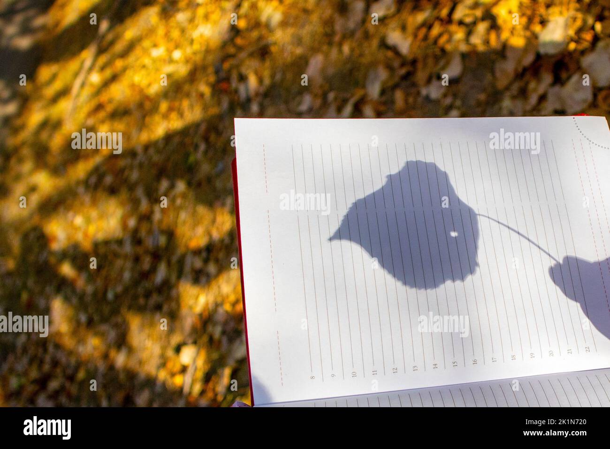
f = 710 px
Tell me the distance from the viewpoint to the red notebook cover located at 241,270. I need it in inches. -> It's roughly 13.0 inches from the lens.
